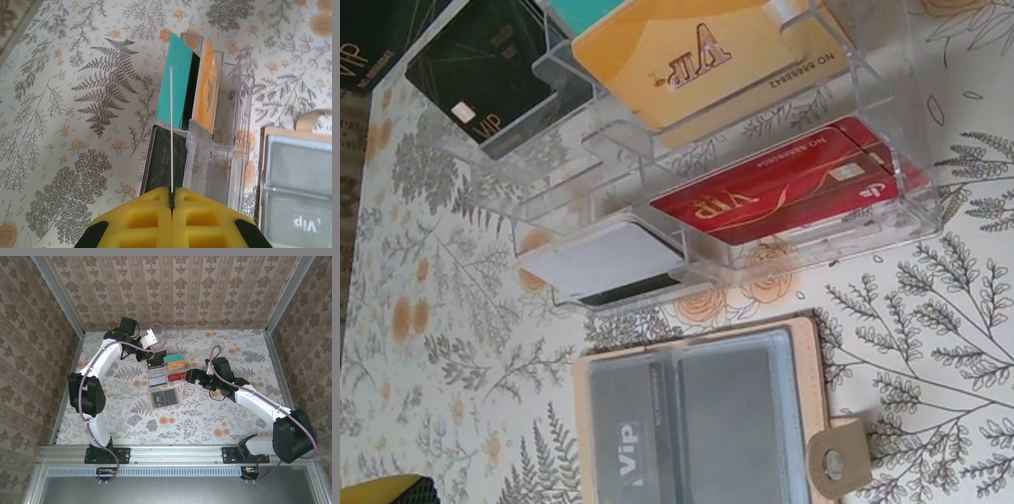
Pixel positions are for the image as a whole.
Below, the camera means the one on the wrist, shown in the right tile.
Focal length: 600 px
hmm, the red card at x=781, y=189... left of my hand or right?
Right
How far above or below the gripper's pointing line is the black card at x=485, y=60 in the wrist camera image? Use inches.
Up by 1.9 inches
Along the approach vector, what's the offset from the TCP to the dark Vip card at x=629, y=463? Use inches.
6.2 inches
